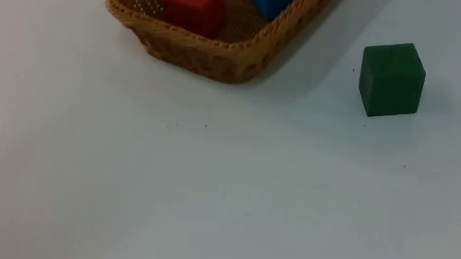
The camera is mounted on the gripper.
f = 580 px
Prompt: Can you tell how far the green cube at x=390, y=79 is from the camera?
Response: 0.543 m.

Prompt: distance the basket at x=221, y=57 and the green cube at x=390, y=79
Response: 0.165 m.

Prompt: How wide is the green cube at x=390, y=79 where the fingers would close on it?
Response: 0.066 m.

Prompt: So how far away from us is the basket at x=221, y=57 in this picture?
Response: 0.578 m.

